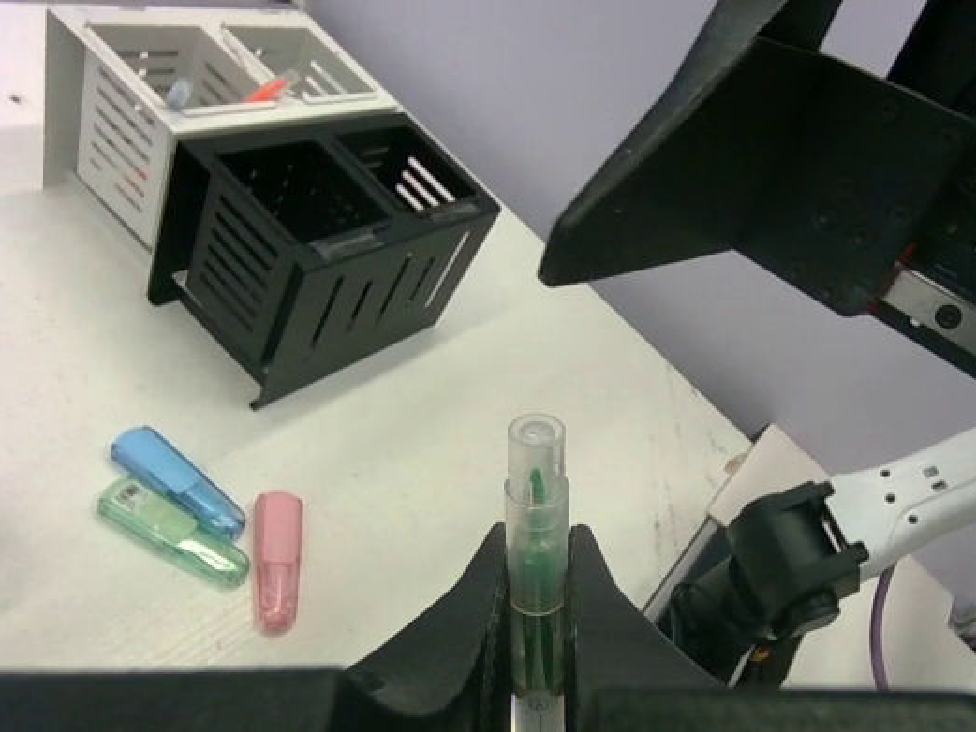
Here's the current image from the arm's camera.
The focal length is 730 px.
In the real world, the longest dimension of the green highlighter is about 8.5 cm.
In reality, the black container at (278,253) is 21.1 cm wide.
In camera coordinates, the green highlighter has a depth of 39.3 cm.
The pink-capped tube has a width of 2.4 cm.
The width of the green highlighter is 2.5 cm.
